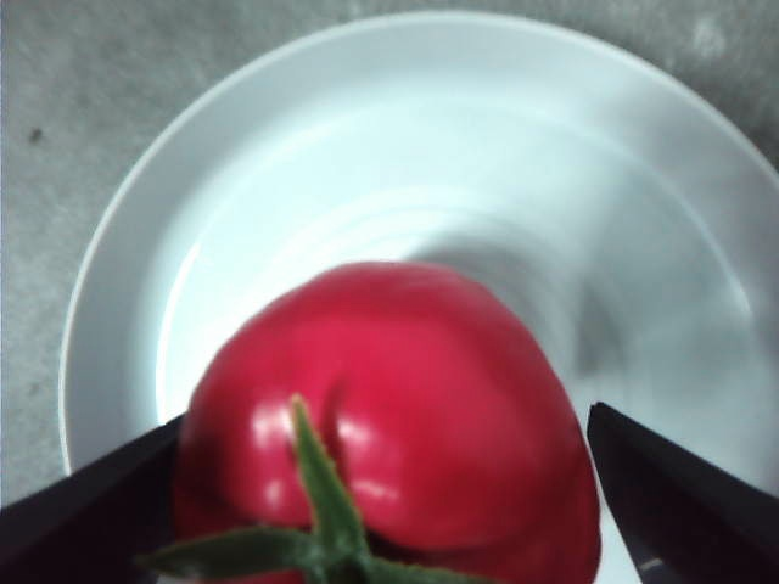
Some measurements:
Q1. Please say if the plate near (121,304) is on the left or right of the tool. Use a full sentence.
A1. Measured against the claw, the plate lies left.

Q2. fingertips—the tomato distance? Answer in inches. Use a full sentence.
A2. The Euclidean distance from the gripper fingertips to the tomato is 1.9 inches.

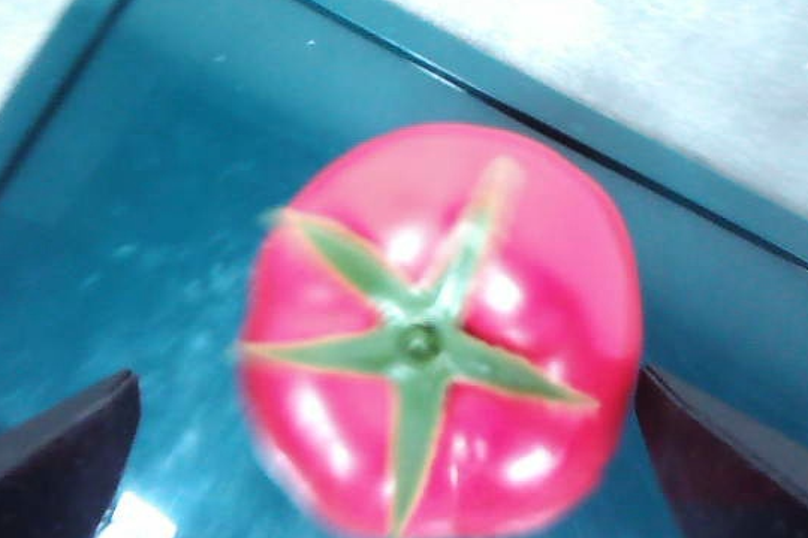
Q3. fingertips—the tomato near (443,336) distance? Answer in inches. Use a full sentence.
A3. The Euclidean distance from the gripper fingertips to the tomato near (443,336) is 1.0 inches.

